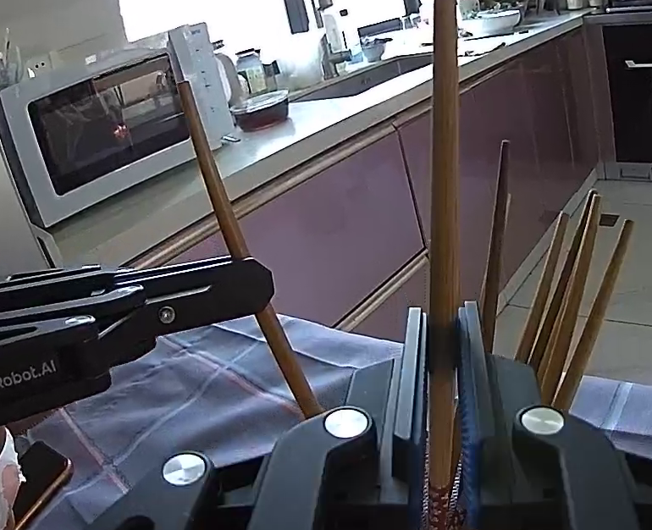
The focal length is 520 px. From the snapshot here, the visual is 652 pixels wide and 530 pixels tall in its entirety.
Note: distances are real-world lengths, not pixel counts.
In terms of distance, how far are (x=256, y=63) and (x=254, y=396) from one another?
1.239m

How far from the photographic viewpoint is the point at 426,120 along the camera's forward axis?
117.5 cm

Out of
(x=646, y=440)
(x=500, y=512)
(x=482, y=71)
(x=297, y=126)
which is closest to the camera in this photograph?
(x=500, y=512)

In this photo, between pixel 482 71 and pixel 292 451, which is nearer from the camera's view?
pixel 292 451

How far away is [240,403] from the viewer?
0.446m

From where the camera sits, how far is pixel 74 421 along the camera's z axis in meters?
0.475

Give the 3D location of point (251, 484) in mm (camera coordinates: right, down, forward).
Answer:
(-13, 36, 79)

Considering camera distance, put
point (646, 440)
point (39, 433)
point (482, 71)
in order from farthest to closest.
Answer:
point (482, 71)
point (39, 433)
point (646, 440)

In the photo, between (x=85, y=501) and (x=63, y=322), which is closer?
(x=63, y=322)

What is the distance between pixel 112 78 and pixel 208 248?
1.141 ft

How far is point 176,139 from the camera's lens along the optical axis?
0.921 meters

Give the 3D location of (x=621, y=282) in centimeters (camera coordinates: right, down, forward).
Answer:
(96.9, 8.0, 152.5)

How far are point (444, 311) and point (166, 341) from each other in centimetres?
50.6

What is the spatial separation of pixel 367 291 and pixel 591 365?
68.9 cm

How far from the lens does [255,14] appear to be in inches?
63.12

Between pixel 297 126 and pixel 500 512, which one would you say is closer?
pixel 500 512

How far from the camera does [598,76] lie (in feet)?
6.396

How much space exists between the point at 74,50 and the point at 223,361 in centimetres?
99.4

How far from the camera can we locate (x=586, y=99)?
1989 mm

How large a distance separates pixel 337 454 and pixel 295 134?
93.2 cm

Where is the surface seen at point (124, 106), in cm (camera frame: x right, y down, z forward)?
(-37.0, -26.4, 84.8)

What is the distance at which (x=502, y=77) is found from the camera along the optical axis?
1423 mm

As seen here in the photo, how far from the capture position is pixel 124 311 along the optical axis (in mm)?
132
